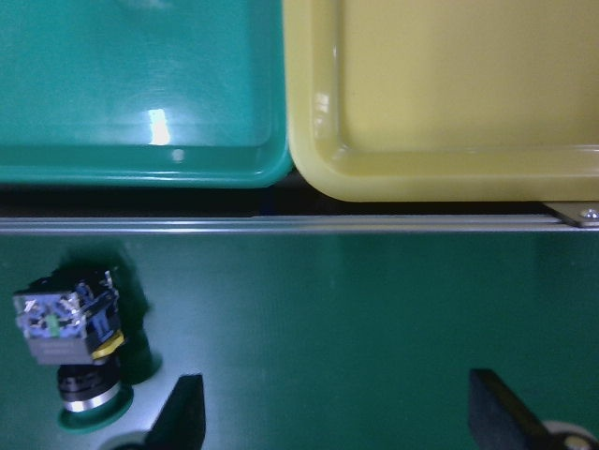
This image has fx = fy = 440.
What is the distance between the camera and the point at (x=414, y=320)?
Somewhere near 20.7 centimeters.

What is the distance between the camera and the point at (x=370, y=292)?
Somewhere near 20.7 centimeters.

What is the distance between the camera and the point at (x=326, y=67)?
Somewhere near 23.2 centimeters.

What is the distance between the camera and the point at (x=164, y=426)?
Somewhere near 11.3 centimeters.

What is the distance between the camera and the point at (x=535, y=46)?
Somewhere near 22.8 centimeters.

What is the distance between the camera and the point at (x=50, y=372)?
Somewhere near 24.7 centimeters.

